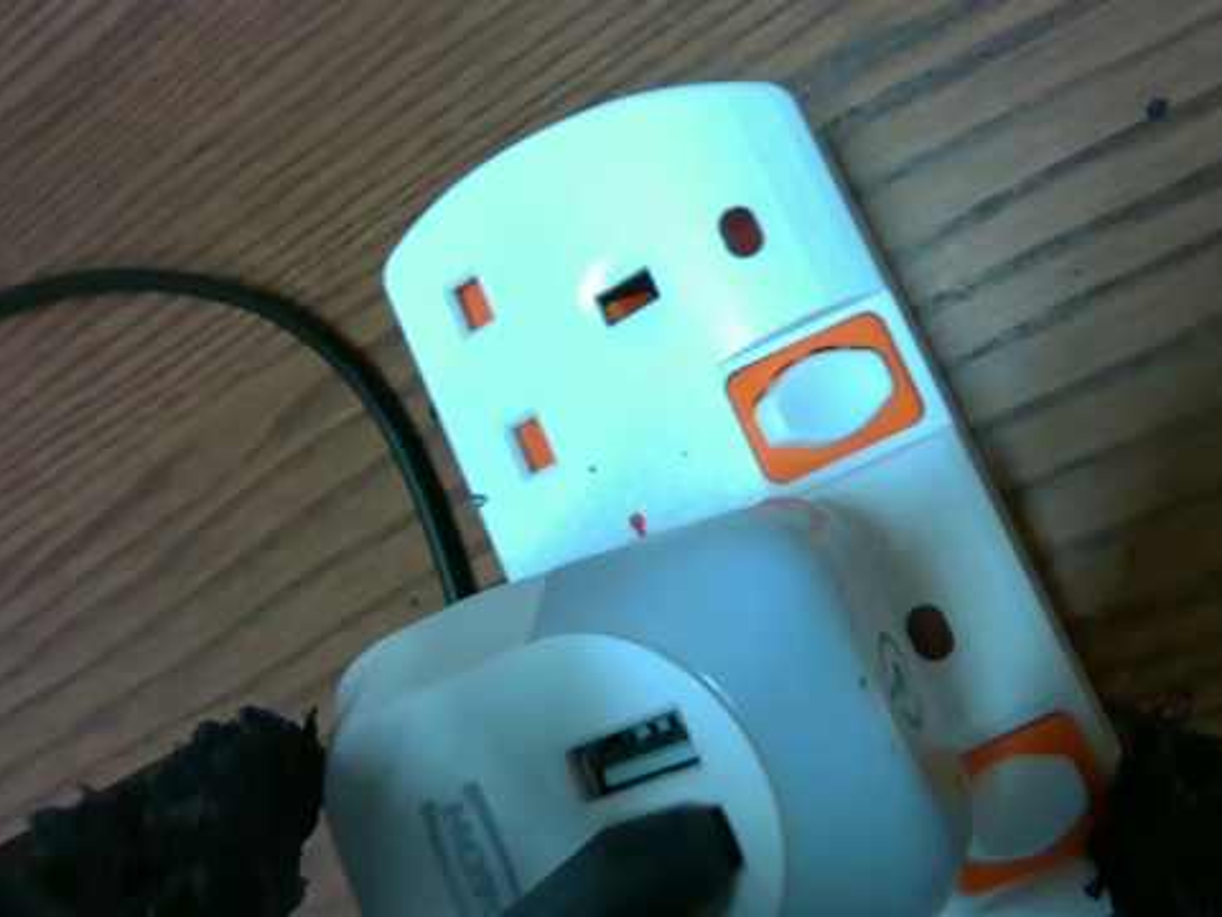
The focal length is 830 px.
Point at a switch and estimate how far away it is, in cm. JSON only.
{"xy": [826, 396], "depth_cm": 10.3}
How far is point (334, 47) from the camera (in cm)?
15.4
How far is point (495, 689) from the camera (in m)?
0.080
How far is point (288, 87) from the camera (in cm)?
15.9
